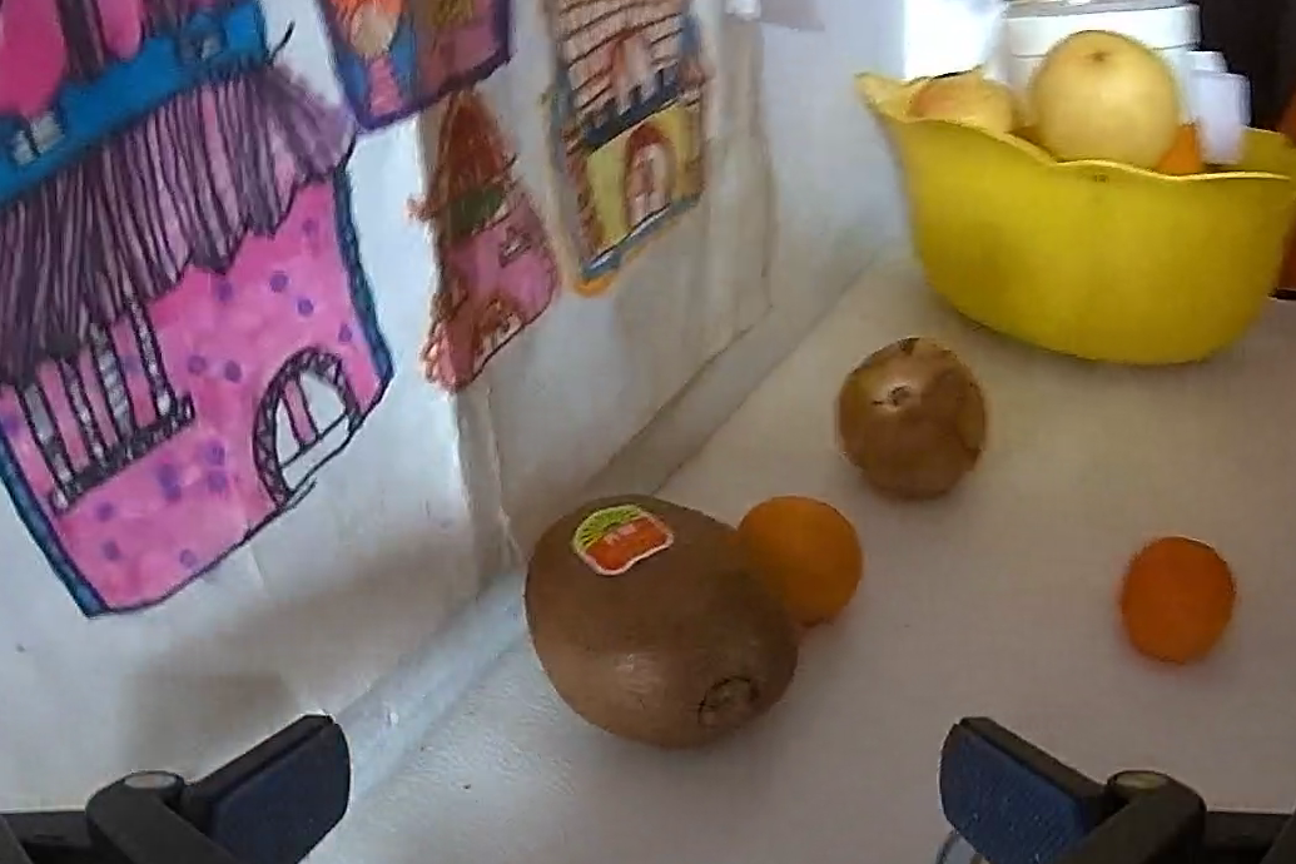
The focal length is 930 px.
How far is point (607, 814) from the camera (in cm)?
18.9
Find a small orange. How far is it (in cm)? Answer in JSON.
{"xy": [1175, 601], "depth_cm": 20.6}
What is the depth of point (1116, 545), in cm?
25.6
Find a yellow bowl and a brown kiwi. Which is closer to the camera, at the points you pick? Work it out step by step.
Yellow bowl: pixel (1098, 262), depth ≈ 30.2 cm
Brown kiwi: pixel (674, 646), depth ≈ 18.4 cm
Compare the depths: 18.4 < 30.2
Answer: brown kiwi
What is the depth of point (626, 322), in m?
0.241
